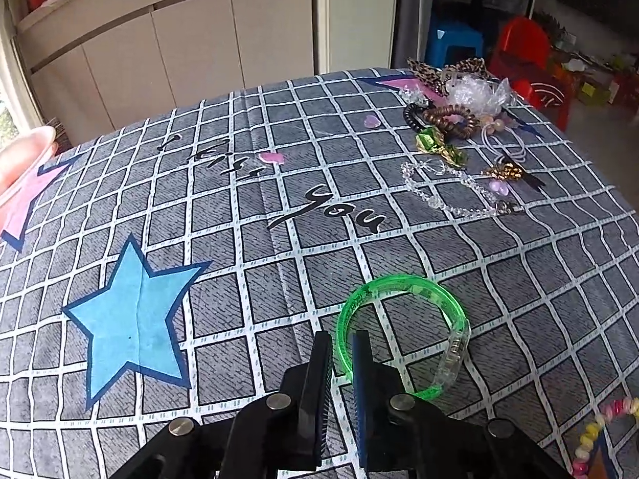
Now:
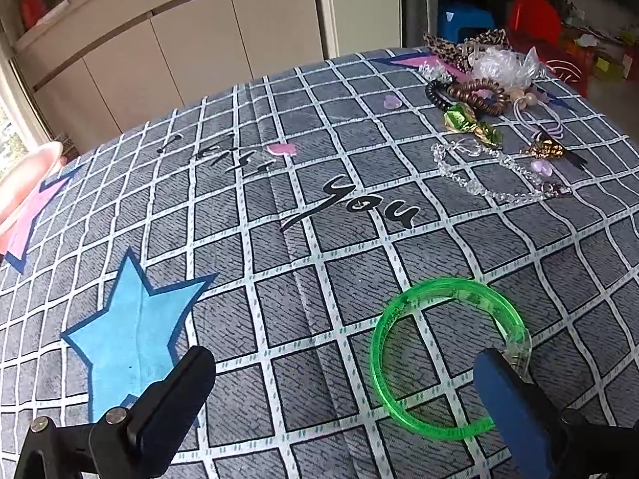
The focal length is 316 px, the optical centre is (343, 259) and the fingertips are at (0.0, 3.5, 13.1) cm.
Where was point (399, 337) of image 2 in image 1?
[361, 320]
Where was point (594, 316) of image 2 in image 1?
[534, 316]
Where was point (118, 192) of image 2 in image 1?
[120, 183]
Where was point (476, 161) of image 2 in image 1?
[440, 179]
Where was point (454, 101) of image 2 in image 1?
[427, 124]
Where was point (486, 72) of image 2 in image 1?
[459, 99]
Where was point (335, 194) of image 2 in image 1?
[315, 200]
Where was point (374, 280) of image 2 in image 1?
[343, 274]
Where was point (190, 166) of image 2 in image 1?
[189, 166]
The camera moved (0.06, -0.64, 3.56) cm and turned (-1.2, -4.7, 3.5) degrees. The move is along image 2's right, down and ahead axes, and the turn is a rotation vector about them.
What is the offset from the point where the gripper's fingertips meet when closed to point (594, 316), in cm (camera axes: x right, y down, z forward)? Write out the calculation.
In image 1: (534, 316)
Lens distortion: too large to triangulate
Depth by eye ~ 13.7 cm
Right of the camera ~ 14.4 cm
Down from the camera ~ 3.3 cm
From the fingertips = (right, down, depth) - fingertips = (14.4, 3.3, 13.7) - (0.0, 3.5, 13.1) = (14.4, -0.2, 0.6) cm
Between the fingers? no
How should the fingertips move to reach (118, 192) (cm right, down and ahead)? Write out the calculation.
In image 1: (120, 183)
Lens distortion: too large to triangulate
Depth by eye ~ 23.3 cm
Right of the camera ~ -20.8 cm
Down from the camera ~ -6.2 cm
From the fingertips = (right, down, depth) - fingertips = (-20.8, -6.2, 23.3) - (0.0, 3.5, 13.1) = (-20.8, -9.7, 10.2) cm
Between the fingers? no
